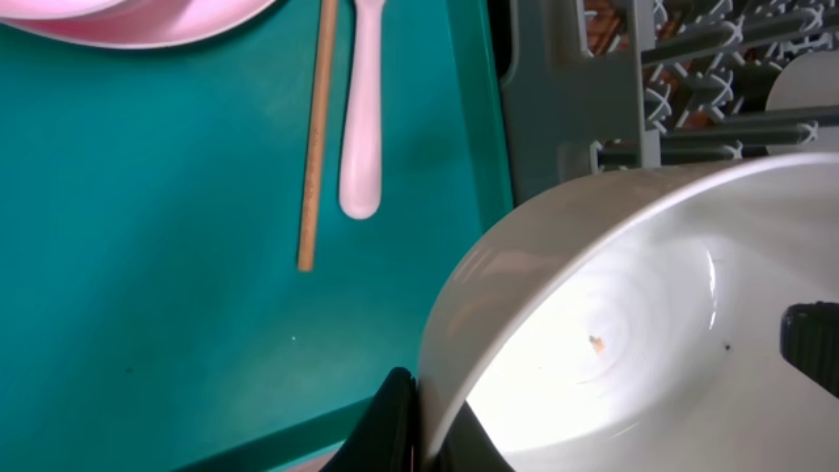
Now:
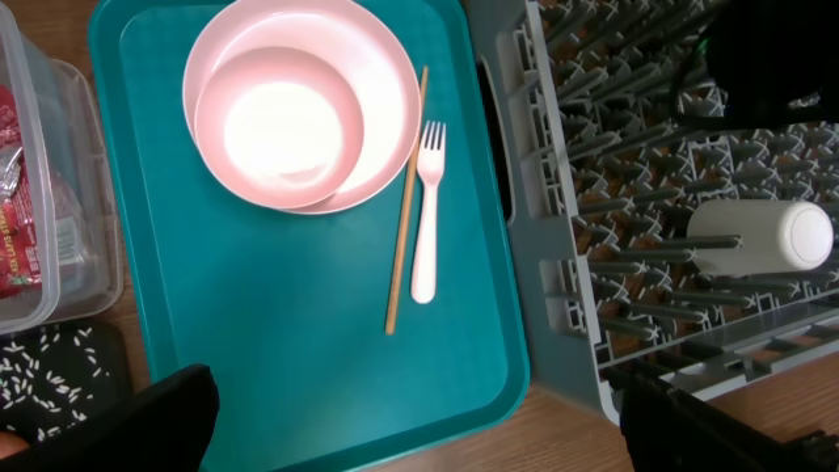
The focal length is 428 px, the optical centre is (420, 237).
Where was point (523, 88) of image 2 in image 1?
out of view
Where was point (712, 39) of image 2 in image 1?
out of view
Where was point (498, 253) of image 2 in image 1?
[485, 134]
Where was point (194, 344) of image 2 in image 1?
out of view
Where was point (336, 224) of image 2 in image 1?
[195, 72]
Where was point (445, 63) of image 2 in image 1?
out of view
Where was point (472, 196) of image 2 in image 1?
[444, 32]
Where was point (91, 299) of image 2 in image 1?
out of view
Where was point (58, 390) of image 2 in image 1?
out of view
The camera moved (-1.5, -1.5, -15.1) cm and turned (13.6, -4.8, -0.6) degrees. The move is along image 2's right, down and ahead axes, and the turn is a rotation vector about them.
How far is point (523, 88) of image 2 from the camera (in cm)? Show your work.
Match in image 1: out of view, so can't triangulate
Depth ≈ 32.7 cm
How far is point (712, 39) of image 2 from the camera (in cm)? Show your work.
Match in image 1: out of view, so can't triangulate
Depth ≈ 22.0 cm
